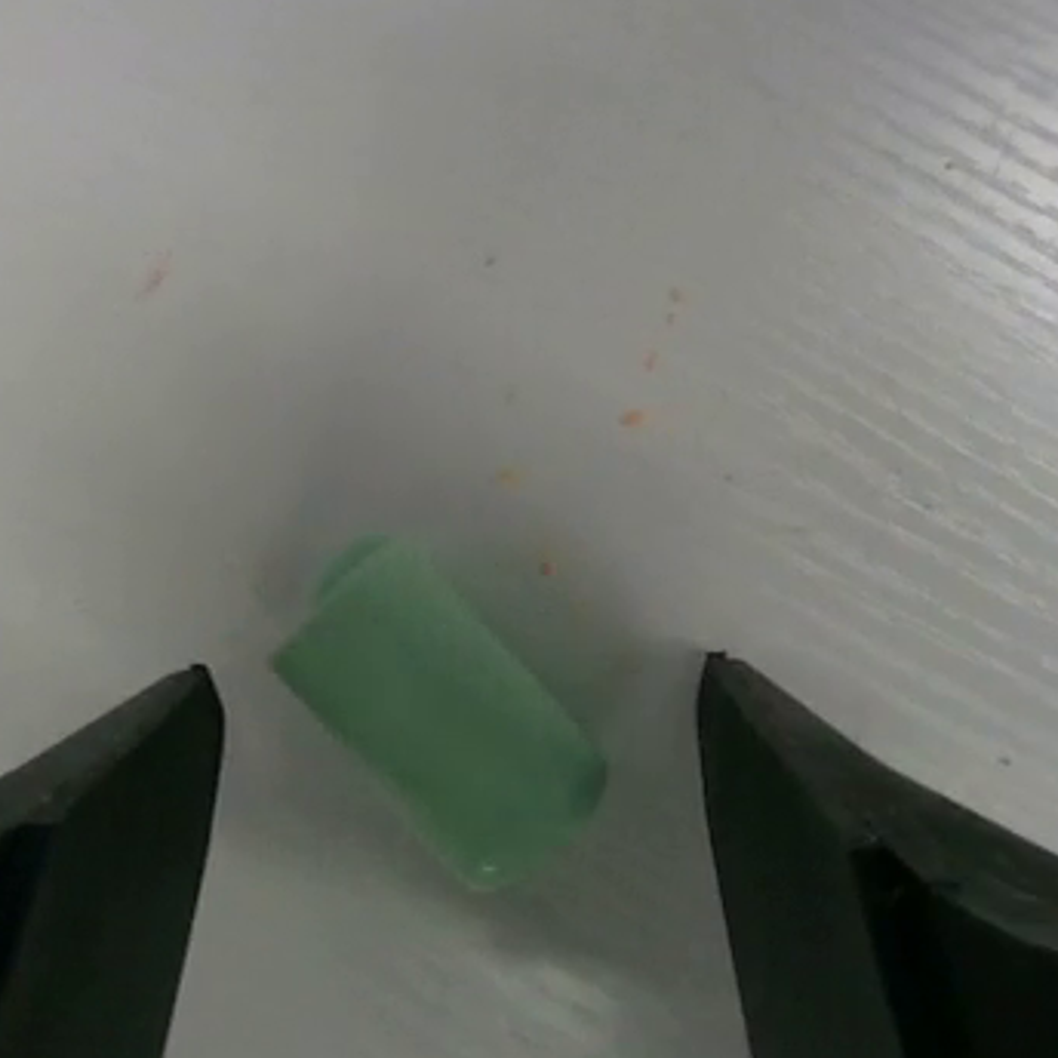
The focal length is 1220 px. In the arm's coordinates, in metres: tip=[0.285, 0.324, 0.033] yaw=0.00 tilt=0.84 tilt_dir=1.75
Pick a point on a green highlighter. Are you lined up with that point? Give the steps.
Green highlighter: at (490, 770)
Going straight down, the gripper lands at: (459, 690)
Offset right in the picture ≈ 0.004 m
Offset up in the picture ≈ -0.009 m
Picture right, in the arm's axes = (cos(yaw), sin(yaw)) = (cos(0.00), sin(0.00)) = (1.000, 0.000)
Picture up, in the arm's axes = (-sin(yaw), cos(yaw)) = (0.000, 1.000)
Move = offset right * picture right + offset up * picture up = 0.004 * (1.000, 0.000) + (-0.009) * (0.000, 1.000) = (0.004, -0.009) m
New position = tip + move = (0.285, 0.324) + (0.004, -0.009) = (0.289, 0.315) m
Distance to move = sqrt(0.004^2 + (-0.009)^2) = 0.010 m
Lined up (within 0.02 m)? 0.010 < 0.02, so yes
